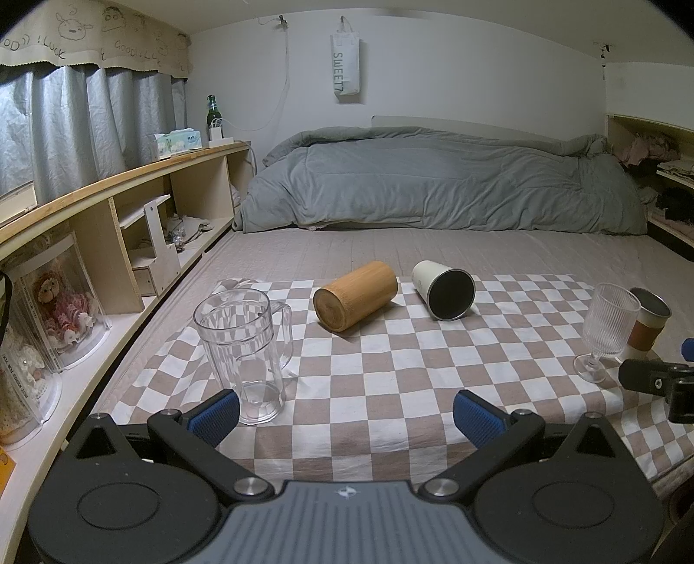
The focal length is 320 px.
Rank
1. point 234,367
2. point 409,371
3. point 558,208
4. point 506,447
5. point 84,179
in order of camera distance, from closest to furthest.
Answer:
point 506,447, point 234,367, point 409,371, point 84,179, point 558,208

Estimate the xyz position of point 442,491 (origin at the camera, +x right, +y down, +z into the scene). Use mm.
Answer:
(20, 37, 60)

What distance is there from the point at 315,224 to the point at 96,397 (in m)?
0.874

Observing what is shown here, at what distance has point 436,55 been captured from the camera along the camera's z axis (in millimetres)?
1085

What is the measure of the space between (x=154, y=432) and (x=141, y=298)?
62.7cm

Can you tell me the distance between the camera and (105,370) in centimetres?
44.7

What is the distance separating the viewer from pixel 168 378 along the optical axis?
421 mm

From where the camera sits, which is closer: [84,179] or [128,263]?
[128,263]

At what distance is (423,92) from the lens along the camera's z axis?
3.912 feet

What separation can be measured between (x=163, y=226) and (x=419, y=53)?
130.1 centimetres

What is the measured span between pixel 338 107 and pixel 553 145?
1084mm

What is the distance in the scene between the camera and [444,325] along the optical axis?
1.563ft

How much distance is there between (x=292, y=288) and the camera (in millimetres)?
586

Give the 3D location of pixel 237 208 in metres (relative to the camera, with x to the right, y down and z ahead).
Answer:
(-0.437, -0.431, 1.198)

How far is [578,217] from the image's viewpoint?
42.22 inches

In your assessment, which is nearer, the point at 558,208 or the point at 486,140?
the point at 558,208

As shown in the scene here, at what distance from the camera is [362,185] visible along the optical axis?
107.0cm

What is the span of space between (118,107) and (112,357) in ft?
2.948

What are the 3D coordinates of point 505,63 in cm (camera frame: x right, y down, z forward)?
(77.7, -123.1, 107.3)

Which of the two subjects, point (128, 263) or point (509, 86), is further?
point (509, 86)

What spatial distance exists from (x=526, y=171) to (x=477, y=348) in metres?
1.143

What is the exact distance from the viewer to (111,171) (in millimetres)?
748

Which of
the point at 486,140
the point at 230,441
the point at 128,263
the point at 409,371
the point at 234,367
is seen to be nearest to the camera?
the point at 234,367
